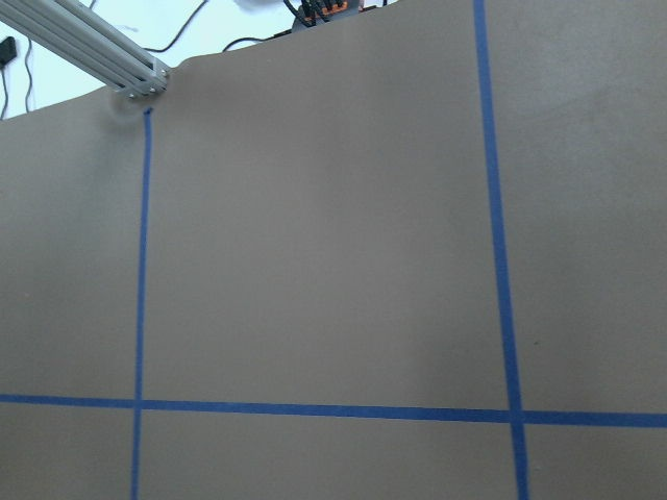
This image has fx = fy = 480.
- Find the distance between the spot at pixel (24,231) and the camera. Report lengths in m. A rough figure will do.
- roughly 0.73 m
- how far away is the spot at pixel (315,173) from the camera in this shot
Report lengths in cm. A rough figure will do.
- roughly 52 cm
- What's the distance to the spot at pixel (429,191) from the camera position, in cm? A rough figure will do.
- roughly 46 cm
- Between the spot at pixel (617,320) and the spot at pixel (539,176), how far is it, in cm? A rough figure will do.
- roughly 13 cm
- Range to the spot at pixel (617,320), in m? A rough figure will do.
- roughly 0.37 m
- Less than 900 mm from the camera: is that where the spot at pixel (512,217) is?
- yes
